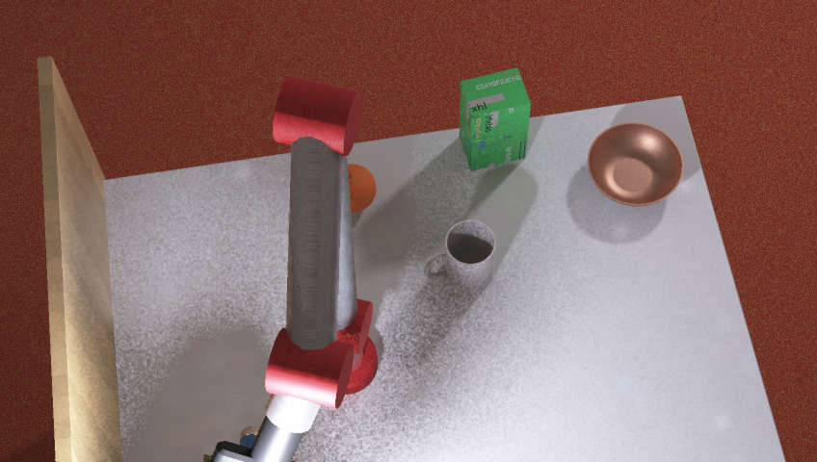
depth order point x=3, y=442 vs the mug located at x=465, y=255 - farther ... point x=3, y=442
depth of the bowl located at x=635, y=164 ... 231 centimetres
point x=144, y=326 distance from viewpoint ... 220 centimetres
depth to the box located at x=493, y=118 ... 219 centimetres
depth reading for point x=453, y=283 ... 221 centimetres
